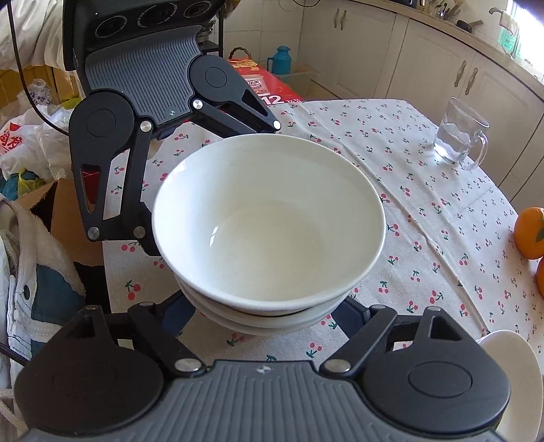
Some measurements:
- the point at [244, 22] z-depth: 122.5 centimeters
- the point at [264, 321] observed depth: 9.0 centimeters
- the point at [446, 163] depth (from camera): 32.8 centimeters
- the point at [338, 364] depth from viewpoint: 5.6 centimeters
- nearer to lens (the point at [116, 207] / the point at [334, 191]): the point at [334, 191]
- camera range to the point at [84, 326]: 6.9 centimeters
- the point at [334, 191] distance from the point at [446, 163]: 34.1 centimeters
